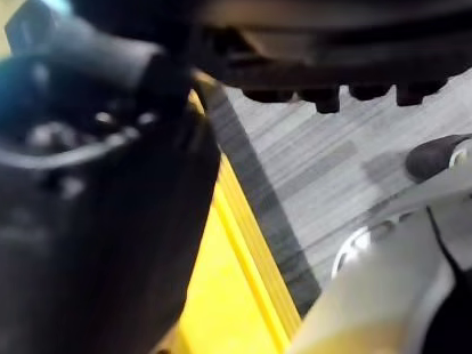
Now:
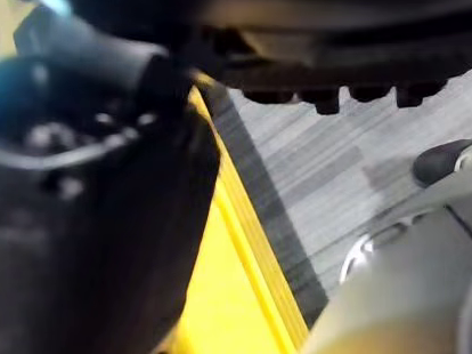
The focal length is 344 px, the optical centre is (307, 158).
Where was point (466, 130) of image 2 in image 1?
[459, 125]
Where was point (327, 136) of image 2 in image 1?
[322, 130]
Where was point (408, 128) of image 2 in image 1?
[401, 123]
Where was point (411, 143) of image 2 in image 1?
[404, 137]
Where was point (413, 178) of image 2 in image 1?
[405, 173]
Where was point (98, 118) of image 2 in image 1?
on the gripper
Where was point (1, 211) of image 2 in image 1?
on the gripper
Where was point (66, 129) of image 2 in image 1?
on the gripper
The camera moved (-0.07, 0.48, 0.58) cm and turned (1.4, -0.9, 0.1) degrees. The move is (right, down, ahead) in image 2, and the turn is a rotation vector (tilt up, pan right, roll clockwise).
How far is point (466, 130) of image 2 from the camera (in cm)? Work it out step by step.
In image 1: (459, 125)
Lens distortion: small
With the camera's turn undone = (459, 125) rotated by (-1.4, 0.9, -0.1) degrees = (465, 133)
Disparity in y = 133 - 130 = 3 px, too small to triangulate
Depth by eye ≈ 56.4 cm
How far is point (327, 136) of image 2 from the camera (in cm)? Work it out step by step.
In image 1: (322, 130)
Lens distortion: small
With the camera's turn undone = (322, 130) rotated by (-1.4, 0.9, -0.1) degrees = (327, 138)
Disparity in y = 138 - 136 = 2 px, too small to triangulate
Depth by eye ≈ 61.9 cm
